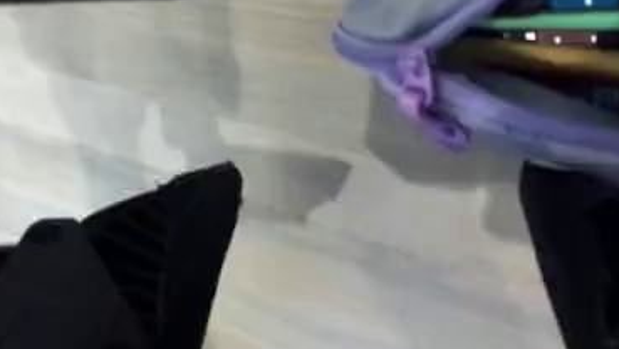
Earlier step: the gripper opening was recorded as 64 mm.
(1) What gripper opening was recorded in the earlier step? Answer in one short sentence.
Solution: The recorded gripper opening was 64 mm.
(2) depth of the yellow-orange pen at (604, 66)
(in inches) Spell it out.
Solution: eight inches
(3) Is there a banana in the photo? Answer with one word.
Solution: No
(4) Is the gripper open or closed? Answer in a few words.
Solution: It is open.
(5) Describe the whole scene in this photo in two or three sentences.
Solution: A lavender zippered pouch, unzipped with pen-like items showing inside, is at the upper right above a pale, streaked surface. Black gripper fingers reach in from the lower left and the right, and soft grey shadows fall across the surface.
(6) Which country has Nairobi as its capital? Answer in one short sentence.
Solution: Nairobi is the capital of Kenya.
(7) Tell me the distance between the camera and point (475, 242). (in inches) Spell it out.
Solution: twelve inches
